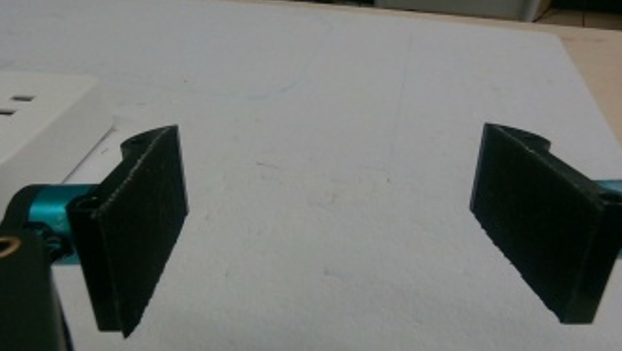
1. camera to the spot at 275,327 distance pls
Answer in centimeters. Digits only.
13.9
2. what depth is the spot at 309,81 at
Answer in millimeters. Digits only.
287
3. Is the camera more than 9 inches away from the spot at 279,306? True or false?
False.
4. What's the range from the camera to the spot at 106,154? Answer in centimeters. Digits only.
21.4
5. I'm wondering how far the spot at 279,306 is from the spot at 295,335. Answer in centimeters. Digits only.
1.2
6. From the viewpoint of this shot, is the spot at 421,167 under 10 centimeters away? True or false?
False.
